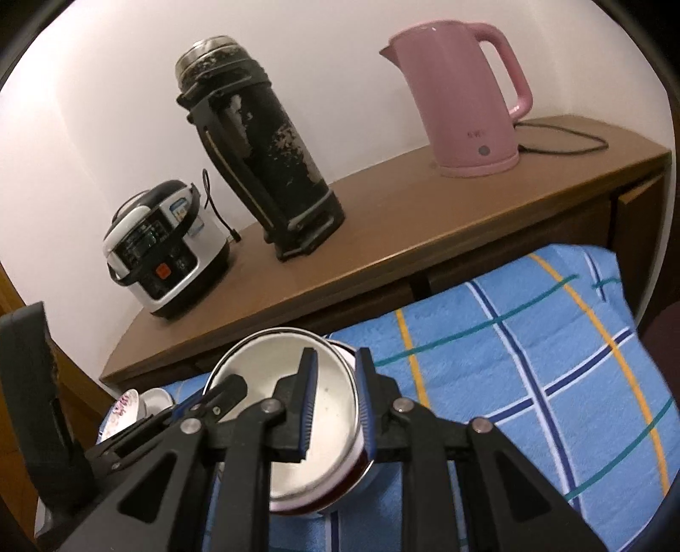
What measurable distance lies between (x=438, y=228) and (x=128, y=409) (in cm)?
50.3

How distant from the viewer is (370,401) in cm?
8.0

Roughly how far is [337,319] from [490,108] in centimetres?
34.5

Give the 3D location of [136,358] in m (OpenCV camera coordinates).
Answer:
(-0.363, 0.125, 0.372)

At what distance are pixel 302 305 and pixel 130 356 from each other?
0.415 metres

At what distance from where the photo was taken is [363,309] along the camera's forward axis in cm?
28.3

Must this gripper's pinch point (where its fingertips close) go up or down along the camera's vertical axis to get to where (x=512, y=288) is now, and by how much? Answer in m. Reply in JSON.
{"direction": "up", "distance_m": 0.039}

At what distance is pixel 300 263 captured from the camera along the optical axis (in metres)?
0.324

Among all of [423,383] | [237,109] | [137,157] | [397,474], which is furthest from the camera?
[137,157]

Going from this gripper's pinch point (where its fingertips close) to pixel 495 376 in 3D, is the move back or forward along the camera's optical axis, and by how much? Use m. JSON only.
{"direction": "forward", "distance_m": 0.025}

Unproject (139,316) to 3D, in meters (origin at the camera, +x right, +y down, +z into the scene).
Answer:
(-0.534, 0.073, 0.577)

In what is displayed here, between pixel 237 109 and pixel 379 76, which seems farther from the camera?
pixel 379 76

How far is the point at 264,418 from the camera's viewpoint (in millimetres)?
70

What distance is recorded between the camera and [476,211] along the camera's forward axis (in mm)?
236

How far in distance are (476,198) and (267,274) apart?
0.935ft

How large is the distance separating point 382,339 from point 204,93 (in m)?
0.331

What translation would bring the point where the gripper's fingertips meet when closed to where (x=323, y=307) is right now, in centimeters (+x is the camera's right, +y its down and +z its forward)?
(-1.0, -1.8, 15.6)

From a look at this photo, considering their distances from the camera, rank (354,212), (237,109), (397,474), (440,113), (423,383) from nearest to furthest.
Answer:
(397,474)
(423,383)
(237,109)
(440,113)
(354,212)

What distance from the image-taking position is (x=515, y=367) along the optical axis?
0.492ft

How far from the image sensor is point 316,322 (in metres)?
0.293

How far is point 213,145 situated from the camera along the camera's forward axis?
0.235m

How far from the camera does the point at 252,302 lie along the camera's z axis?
30.7 centimetres

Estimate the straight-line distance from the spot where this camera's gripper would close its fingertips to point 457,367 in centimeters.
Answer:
10.9

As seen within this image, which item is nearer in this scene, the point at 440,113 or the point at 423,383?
the point at 423,383

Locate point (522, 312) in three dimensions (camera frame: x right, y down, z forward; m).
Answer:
(0.161, 0.019, 0.177)

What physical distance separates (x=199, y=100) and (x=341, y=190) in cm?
33.1

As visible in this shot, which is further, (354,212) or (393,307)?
(354,212)
